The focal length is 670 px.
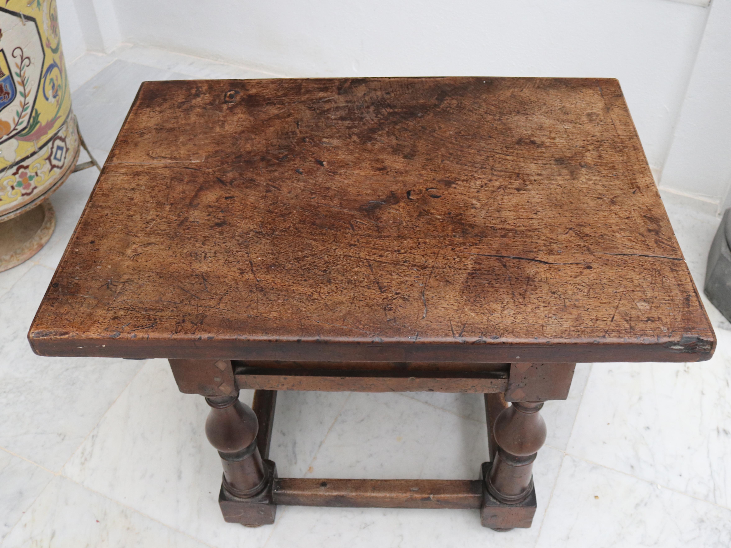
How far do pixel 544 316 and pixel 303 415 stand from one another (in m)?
0.83

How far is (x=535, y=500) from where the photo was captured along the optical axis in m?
1.40

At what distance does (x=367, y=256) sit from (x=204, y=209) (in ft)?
1.03

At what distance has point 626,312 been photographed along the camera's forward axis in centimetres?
100

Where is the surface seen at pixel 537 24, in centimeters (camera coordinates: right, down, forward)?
(56, -82, 221)

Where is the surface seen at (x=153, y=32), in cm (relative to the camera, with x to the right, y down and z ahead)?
(-93, -106, 295)

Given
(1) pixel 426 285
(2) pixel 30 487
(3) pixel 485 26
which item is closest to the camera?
(1) pixel 426 285

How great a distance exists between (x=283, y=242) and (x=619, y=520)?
96 cm

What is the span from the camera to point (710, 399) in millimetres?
1680

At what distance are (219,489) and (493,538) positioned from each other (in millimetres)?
618

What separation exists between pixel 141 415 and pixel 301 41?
5.41ft

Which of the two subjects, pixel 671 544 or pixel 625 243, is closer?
pixel 625 243

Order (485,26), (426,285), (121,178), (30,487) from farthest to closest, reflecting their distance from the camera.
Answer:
(485,26) > (30,487) > (121,178) > (426,285)

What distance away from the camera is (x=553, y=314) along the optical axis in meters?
1.01

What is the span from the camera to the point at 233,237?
44.6 inches

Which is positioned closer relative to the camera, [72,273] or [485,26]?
[72,273]

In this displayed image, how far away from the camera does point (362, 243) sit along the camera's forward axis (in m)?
1.12

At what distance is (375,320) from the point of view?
1007mm

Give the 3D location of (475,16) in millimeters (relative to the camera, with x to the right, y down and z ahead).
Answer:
(372, -874, 2281)

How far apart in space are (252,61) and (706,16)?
1717 mm

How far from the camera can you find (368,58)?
2584 mm

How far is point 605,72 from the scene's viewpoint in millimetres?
2202

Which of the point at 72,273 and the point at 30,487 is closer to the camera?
the point at 72,273
